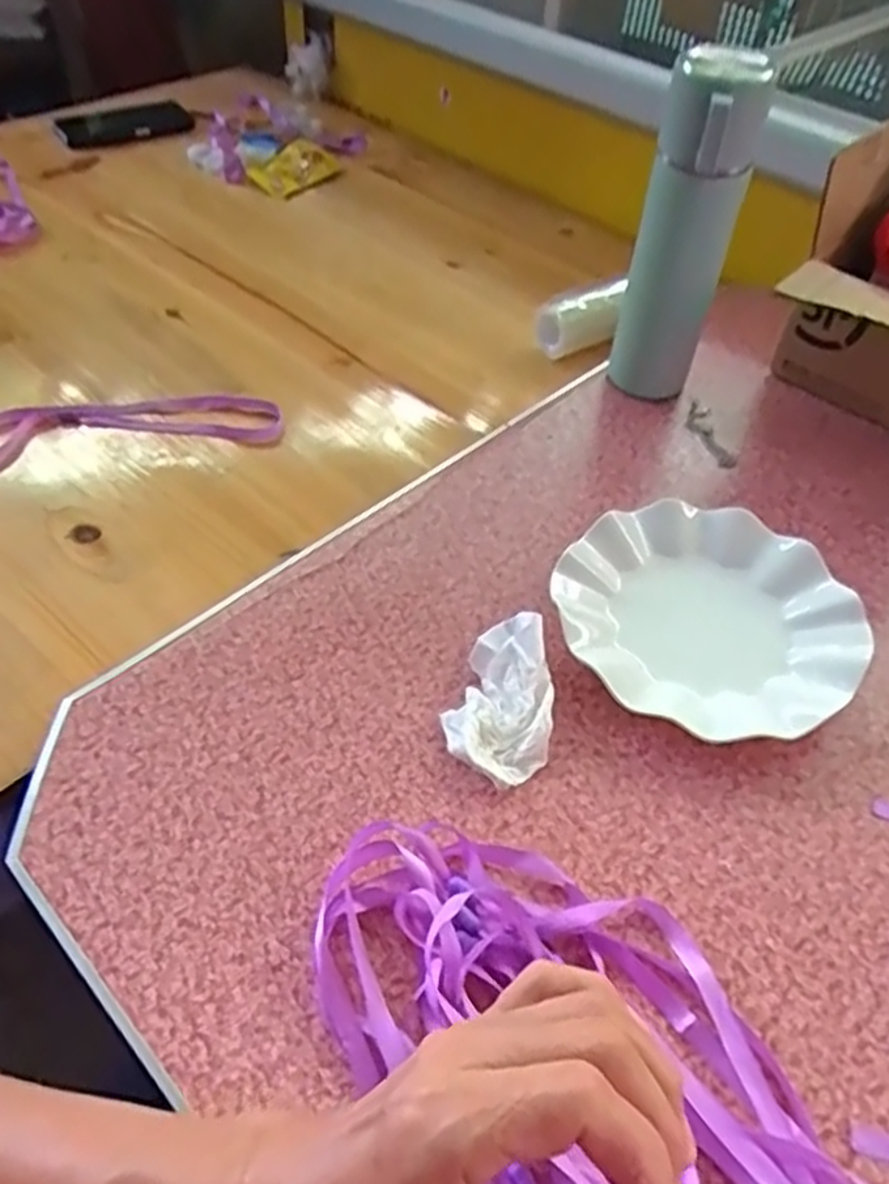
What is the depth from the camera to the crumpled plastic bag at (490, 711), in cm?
48.3
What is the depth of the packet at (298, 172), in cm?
96.2
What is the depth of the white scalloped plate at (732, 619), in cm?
52.8
